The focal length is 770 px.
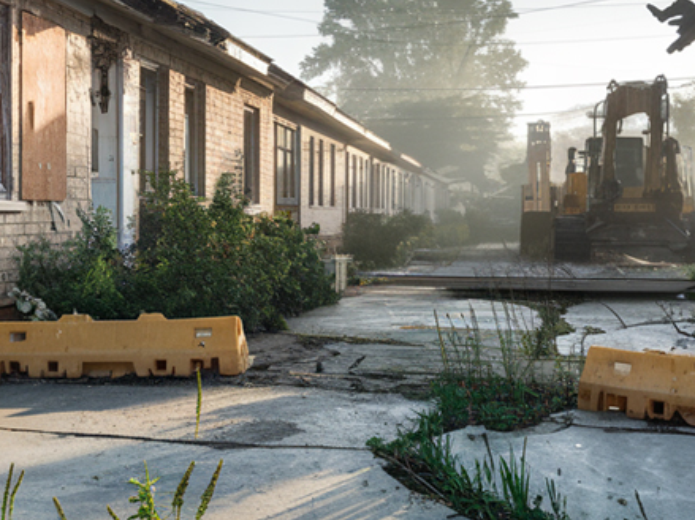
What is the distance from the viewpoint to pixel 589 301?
1033cm

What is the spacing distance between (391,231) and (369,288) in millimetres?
5750

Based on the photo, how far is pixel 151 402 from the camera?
5.06 meters

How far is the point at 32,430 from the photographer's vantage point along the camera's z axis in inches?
173

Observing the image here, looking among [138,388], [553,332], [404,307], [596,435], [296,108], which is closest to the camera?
[596,435]

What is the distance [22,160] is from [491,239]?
31.1 m

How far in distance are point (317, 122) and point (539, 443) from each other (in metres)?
14.6

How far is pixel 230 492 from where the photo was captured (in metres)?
3.34

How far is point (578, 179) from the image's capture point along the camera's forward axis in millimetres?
16988

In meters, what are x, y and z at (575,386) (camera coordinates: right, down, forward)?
(1.48, 0.82, 4.96)

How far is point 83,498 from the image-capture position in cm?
328

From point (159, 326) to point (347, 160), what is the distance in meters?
16.5

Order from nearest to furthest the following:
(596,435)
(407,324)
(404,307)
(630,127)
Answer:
(596,435) < (407,324) < (404,307) < (630,127)

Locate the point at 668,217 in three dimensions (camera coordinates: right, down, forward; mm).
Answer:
(6873, -906, 15967)

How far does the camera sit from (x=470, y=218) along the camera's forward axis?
1537 inches

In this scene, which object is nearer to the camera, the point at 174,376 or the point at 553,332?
the point at 174,376

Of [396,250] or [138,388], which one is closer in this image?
[138,388]

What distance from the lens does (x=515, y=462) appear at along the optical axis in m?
3.44

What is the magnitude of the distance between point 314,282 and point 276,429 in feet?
18.8

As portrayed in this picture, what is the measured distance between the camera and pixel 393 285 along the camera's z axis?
13.1 m

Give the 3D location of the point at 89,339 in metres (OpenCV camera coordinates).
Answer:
(-1.81, 0.55, 5.75)

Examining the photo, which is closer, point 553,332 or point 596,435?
point 596,435

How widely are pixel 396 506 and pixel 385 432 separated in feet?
3.56
